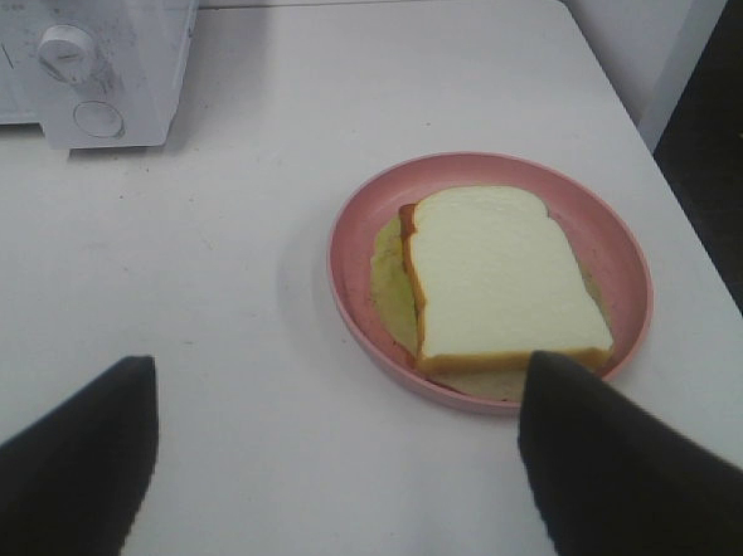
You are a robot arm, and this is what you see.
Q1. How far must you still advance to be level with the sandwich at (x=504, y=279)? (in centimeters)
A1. 24.0cm

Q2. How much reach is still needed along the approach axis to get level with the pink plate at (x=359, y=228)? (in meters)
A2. 0.320m

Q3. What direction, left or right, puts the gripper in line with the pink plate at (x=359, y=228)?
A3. right

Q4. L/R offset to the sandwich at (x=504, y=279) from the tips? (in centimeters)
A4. right: 10.4cm

